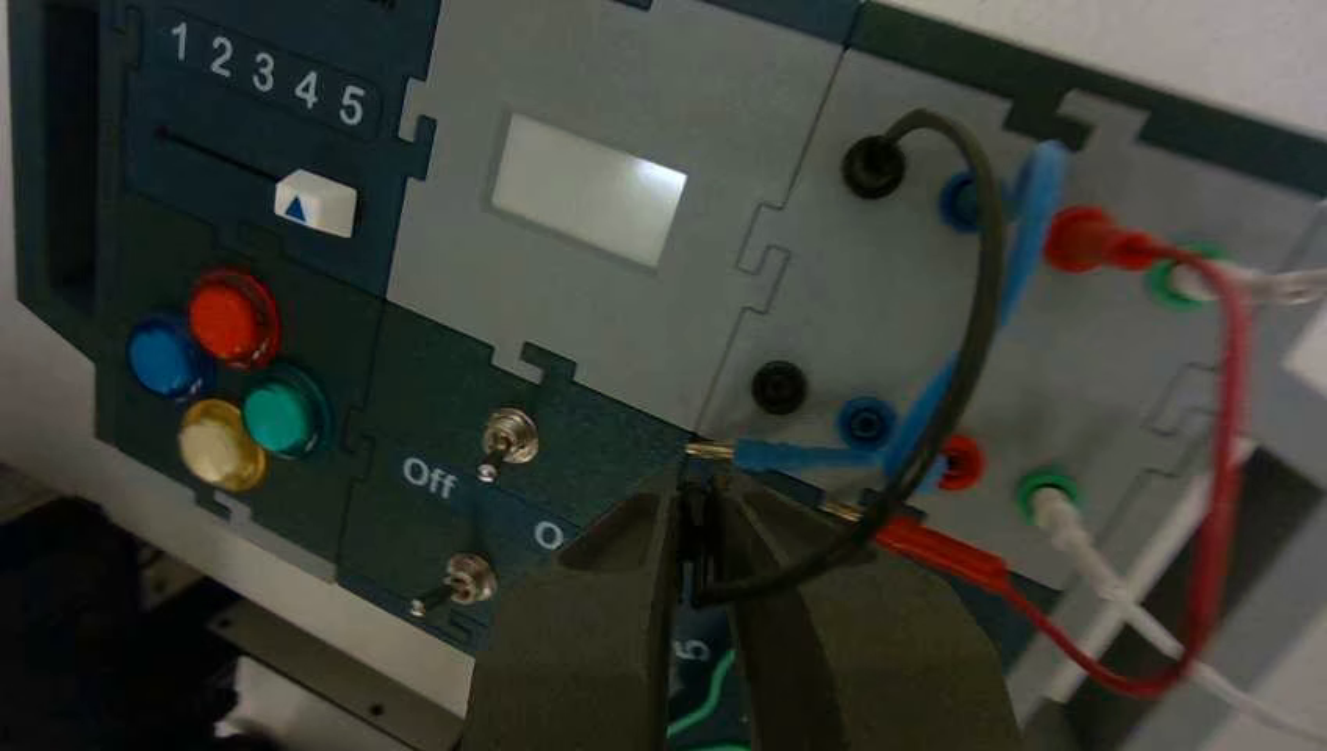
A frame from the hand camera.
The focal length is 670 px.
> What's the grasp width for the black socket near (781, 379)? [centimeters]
1.4 cm
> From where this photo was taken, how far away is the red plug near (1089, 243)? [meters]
0.135 m
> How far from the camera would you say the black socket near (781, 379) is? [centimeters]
16.9 cm
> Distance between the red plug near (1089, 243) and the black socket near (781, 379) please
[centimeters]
7.2 cm
